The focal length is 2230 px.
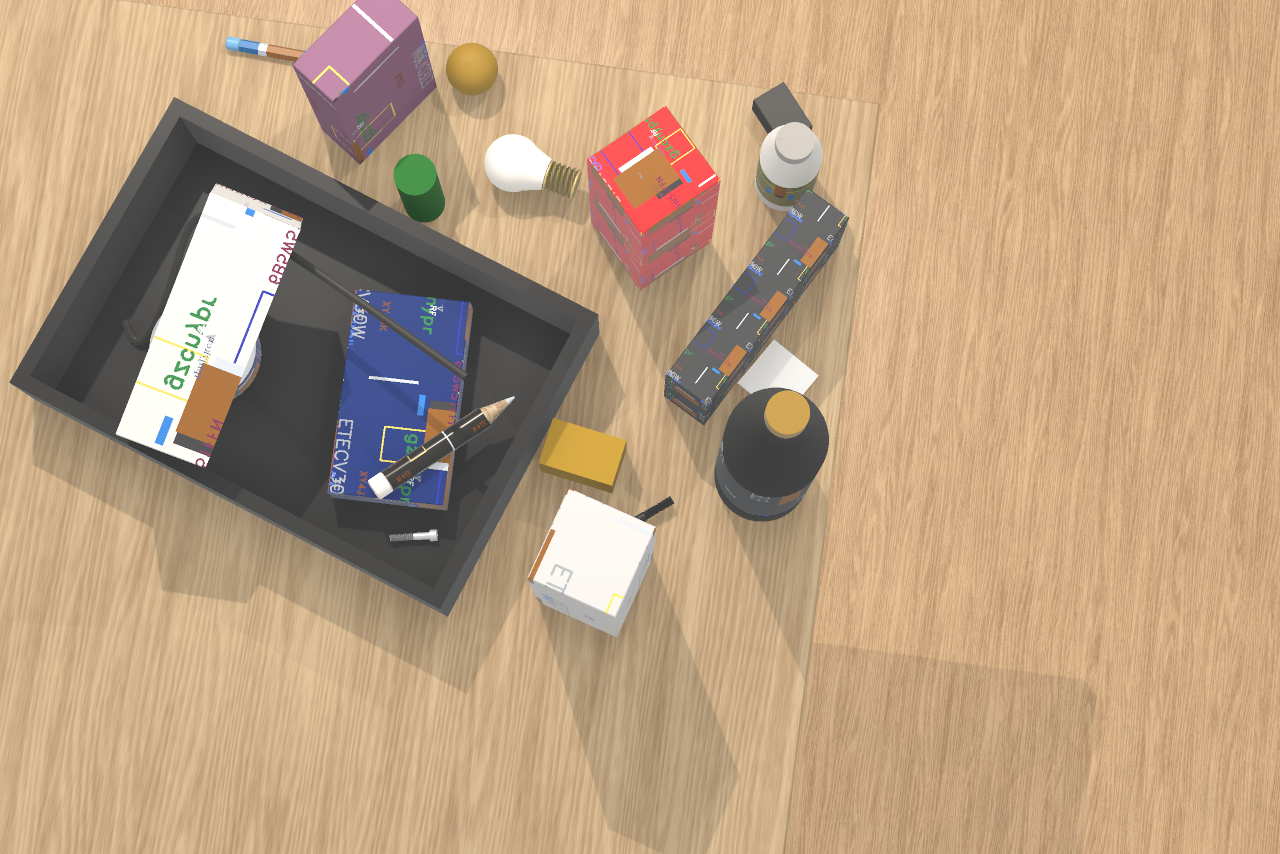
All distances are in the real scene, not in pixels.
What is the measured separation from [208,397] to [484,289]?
262mm

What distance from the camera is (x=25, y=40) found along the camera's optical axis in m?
1.852

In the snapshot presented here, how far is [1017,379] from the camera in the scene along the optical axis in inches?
105.21

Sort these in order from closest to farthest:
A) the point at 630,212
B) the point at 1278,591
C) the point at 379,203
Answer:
the point at 630,212, the point at 379,203, the point at 1278,591

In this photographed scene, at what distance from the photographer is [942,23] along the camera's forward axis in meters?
2.744

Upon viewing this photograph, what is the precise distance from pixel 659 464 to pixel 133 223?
18.26 inches

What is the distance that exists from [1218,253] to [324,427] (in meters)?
1.330

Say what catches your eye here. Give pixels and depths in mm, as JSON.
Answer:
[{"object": "box", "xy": [755, 306], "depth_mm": 1722}, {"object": "ball", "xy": [472, 69], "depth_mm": 1807}]

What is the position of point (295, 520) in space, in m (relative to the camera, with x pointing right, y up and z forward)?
(-0.265, -0.072, 1.713)

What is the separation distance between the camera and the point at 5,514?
178.8 centimetres

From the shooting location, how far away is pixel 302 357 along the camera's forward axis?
1807 mm

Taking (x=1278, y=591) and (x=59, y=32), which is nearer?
(x=59, y=32)

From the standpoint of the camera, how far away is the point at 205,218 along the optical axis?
163.7 cm

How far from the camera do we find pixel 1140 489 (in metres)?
2.652

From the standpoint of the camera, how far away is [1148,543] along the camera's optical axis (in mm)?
2641

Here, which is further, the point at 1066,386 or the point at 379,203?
the point at 1066,386

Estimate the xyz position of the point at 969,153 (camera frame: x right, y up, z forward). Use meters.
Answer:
(0.402, 0.334, 2.717)

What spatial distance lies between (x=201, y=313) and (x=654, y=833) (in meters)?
0.535
